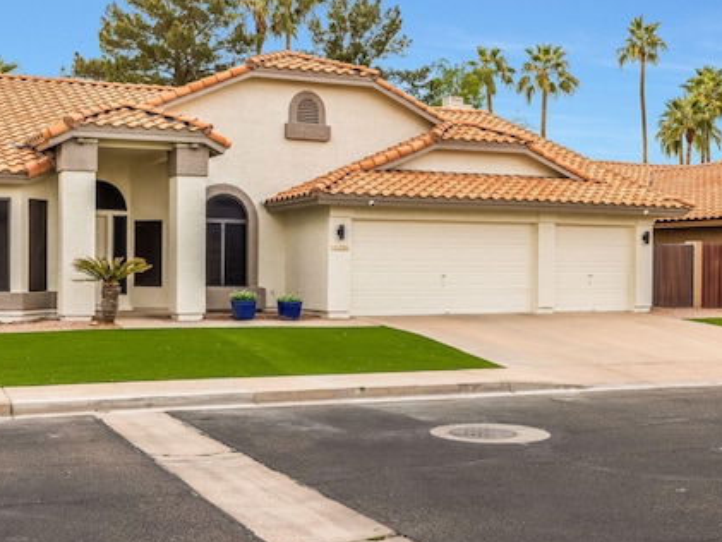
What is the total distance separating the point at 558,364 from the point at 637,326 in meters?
6.64

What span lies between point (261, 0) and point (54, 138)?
32.4 metres

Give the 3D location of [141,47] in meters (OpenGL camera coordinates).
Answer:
(-10.81, 11.04, -50.16)

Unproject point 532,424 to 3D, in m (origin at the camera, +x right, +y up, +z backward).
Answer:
(1.95, -1.75, -11.93)

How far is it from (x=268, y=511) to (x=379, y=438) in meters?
3.34

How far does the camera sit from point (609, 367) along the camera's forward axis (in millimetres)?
18049

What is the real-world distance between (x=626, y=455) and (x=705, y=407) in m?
4.12

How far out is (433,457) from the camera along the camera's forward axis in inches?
384

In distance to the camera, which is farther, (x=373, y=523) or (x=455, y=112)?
(x=455, y=112)

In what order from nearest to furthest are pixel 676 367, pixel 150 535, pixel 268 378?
pixel 150 535 < pixel 268 378 < pixel 676 367

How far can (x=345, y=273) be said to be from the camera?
24.0 meters

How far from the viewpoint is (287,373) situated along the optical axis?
52.7 feet

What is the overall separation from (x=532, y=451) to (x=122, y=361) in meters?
8.28

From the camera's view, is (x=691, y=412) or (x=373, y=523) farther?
(x=691, y=412)

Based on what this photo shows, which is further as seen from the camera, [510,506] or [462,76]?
[462,76]

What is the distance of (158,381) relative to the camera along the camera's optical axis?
14.8 meters

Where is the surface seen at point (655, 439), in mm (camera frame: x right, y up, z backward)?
(3052, -1753, -10920)

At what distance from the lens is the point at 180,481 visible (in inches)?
339

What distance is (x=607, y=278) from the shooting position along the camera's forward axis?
89.8ft

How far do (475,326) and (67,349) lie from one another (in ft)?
30.9

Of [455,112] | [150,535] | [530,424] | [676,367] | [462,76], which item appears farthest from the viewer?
[462,76]

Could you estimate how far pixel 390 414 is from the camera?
12695 millimetres

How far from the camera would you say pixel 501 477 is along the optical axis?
29.0 ft
